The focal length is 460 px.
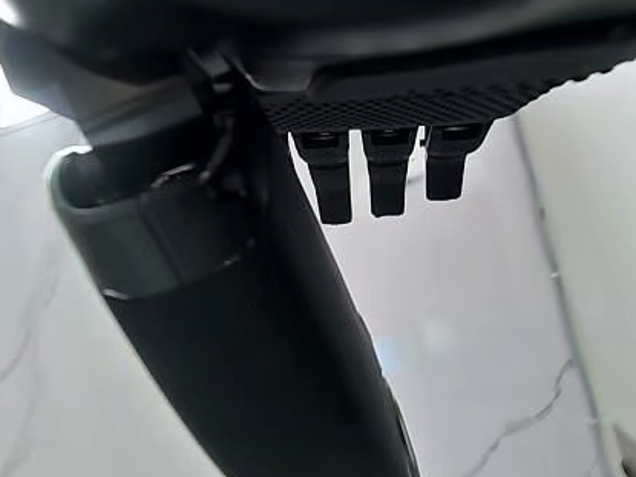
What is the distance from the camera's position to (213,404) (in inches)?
2.59

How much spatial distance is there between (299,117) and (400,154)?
0.081 meters

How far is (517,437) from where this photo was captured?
0.618 meters

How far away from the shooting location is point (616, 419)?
495 mm

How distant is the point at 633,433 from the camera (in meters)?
0.450

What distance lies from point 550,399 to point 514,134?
368 mm

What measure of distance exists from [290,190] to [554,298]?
0.651 meters

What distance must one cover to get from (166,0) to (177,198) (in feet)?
0.067

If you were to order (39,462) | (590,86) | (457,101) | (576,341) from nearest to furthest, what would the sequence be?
(457,101), (590,86), (576,341), (39,462)

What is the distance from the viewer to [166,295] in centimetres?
5.8

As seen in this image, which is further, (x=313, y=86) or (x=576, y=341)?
(x=576, y=341)

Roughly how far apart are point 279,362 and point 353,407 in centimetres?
1.7

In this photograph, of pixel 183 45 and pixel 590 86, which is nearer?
pixel 183 45

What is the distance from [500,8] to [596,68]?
0.060ft

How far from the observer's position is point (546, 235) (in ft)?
1.989

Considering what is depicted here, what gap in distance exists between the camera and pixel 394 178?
0.171 meters

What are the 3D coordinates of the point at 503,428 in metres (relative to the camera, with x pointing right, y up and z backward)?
(0.256, -0.263, -0.624)

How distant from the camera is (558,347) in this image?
2.012 feet

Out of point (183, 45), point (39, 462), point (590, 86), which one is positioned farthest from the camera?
point (39, 462)

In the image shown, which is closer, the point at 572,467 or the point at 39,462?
the point at 572,467

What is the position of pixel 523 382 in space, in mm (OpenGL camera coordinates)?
(282, -199, -623)

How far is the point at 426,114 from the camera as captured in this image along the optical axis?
0.284ft

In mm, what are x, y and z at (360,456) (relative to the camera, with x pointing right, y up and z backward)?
(7, -36, -76)
